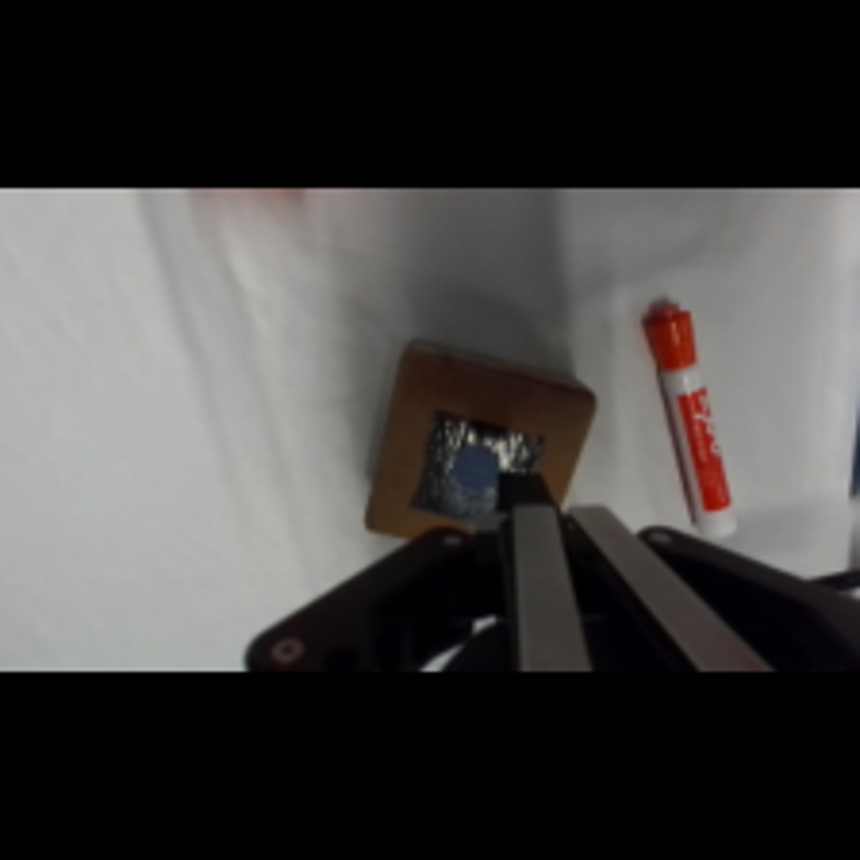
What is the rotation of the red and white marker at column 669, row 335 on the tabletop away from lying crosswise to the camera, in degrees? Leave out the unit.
69

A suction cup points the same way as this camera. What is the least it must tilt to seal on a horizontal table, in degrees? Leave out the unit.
17

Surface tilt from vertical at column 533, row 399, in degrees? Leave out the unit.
88

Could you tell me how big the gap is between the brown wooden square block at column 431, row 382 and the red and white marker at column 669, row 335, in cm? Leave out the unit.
4.3

